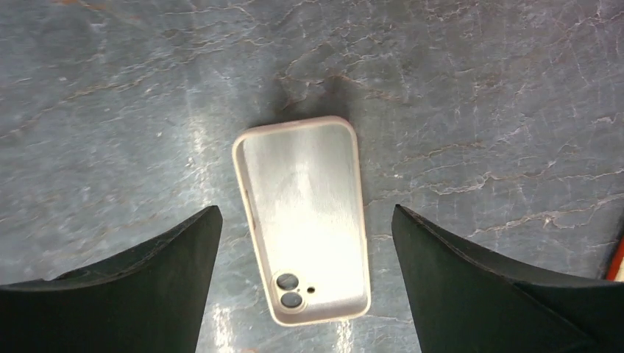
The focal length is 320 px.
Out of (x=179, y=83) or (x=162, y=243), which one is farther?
(x=179, y=83)

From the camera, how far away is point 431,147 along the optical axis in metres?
0.215

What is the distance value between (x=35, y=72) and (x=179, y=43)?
0.089 m

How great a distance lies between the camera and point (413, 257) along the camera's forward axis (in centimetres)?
12.0

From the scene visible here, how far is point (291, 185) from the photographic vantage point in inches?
8.57

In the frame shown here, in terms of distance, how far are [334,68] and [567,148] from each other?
0.572 ft

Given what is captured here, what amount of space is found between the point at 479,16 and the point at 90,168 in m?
0.266

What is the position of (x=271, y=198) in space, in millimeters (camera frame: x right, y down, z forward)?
(-27, 15, 219)

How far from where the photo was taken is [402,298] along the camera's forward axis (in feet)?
0.823

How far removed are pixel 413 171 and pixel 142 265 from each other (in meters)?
0.182

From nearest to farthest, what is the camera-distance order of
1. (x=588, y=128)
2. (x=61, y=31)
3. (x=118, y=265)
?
1. (x=118, y=265)
2. (x=61, y=31)
3. (x=588, y=128)

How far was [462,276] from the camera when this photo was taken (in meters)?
0.082

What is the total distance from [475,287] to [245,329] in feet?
0.723

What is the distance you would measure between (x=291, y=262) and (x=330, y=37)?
0.513 ft

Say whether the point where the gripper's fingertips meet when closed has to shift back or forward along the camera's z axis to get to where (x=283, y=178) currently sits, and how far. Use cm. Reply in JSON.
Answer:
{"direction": "forward", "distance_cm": 6.6}

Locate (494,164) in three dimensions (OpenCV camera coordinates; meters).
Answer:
(0.129, -0.009, 0.221)

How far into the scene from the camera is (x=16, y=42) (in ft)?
0.604

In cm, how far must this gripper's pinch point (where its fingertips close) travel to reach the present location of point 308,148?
7.2

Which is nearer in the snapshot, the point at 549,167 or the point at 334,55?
the point at 334,55

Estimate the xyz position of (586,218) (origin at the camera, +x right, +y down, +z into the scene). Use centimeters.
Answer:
(20.9, 3.1, 23.8)

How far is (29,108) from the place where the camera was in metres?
0.195

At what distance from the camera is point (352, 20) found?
19.0 cm

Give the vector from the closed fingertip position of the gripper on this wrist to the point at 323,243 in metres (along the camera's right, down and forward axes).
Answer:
(0.011, 0.031, 0.083)

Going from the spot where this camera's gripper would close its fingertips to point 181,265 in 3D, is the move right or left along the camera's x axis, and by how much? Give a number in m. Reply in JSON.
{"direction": "left", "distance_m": 0.040}

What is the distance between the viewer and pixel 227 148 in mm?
209

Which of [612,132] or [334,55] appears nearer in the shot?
[334,55]

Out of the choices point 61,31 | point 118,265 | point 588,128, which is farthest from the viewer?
point 588,128
